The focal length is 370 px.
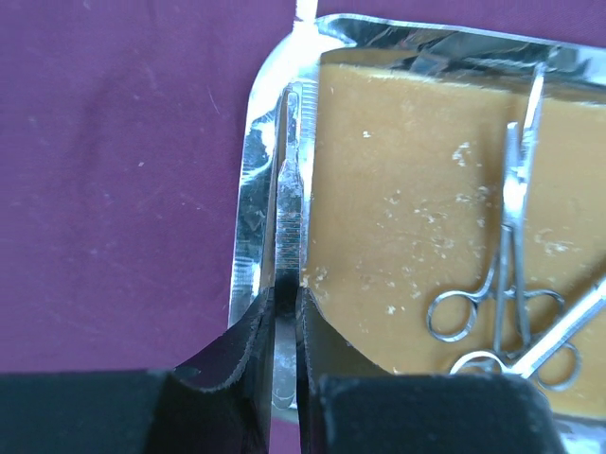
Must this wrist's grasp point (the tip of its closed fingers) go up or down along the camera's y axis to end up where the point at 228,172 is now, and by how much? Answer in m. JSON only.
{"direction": "up", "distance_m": 0.050}

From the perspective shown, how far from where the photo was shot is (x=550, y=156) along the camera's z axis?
0.16 meters

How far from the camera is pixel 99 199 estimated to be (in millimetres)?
169

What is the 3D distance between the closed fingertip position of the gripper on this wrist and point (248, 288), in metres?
0.03

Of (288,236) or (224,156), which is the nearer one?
(288,236)

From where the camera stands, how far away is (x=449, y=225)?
0.17m

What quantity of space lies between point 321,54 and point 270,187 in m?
0.06

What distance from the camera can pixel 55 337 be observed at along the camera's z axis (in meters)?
0.19

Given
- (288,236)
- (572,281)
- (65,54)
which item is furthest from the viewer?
(572,281)

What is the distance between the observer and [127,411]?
1.27 inches

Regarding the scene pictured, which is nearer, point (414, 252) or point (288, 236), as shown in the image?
point (288, 236)

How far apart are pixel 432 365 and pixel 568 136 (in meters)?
0.12

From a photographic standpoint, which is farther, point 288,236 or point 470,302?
point 470,302

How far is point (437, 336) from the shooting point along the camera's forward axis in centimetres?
18.3

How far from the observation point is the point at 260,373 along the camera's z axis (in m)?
0.10

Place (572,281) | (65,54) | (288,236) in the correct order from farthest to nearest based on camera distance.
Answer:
(572,281)
(65,54)
(288,236)

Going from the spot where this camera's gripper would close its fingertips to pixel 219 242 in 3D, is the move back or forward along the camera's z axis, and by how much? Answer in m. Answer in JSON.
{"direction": "forward", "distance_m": 0.026}

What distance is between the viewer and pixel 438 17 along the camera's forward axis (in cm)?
14.7

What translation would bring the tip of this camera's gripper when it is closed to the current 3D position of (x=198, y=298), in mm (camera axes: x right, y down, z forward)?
(-46, 9, 33)

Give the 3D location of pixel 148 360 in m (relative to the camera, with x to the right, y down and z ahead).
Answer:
(-0.084, 0.068, 0.191)

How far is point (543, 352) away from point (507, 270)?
0.05 metres

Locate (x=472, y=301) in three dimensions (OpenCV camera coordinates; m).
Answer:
(0.080, 0.035, 0.179)

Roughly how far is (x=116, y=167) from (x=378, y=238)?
0.12 meters

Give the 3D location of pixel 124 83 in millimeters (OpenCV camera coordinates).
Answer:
(-78, -62, 155)

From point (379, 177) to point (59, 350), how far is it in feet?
0.60

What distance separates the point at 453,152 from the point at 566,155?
0.05 metres

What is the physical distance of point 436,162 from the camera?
0.529 feet
